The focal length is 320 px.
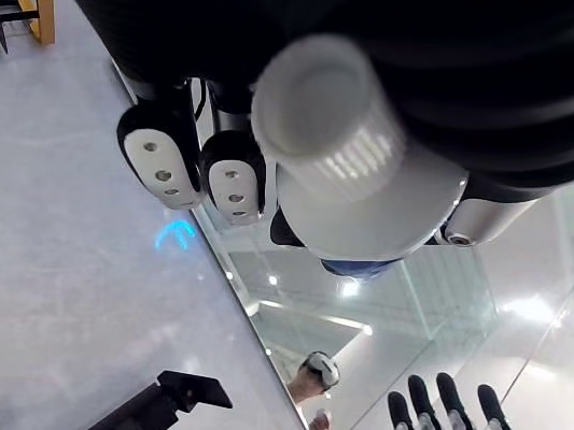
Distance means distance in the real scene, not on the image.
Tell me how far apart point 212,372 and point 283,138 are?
0.414 meters

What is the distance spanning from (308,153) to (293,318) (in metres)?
0.439

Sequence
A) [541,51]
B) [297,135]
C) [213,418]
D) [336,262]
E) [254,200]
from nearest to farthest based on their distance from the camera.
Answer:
[541,51]
[297,135]
[336,262]
[254,200]
[213,418]

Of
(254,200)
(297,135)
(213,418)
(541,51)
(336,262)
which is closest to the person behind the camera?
(541,51)

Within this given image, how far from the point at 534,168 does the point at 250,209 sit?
98 mm

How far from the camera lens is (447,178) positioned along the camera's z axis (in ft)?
0.213

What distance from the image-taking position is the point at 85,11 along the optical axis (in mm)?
66

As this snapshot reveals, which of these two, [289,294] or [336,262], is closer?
[336,262]

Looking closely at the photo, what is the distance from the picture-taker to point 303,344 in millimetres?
473

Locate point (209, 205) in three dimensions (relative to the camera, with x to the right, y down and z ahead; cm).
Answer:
(-9.8, -1.1, 42.0)

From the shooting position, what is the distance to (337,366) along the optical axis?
50.5 cm

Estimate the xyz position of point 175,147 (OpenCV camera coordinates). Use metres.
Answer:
(-0.036, -0.021, 0.107)

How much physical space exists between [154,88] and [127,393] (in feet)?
1.246

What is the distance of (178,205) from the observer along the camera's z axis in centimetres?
14.0

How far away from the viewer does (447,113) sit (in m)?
0.050

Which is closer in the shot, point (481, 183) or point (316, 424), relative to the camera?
point (481, 183)

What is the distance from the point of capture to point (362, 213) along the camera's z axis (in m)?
0.078

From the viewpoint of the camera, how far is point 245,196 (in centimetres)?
12.4

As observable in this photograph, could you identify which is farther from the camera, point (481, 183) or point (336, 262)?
point (336, 262)

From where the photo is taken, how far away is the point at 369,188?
0.069 m

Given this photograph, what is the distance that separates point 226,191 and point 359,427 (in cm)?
55.4

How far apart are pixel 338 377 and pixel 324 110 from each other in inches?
21.01

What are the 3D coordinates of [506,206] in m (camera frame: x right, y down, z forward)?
(0.058, -0.002, 0.082)
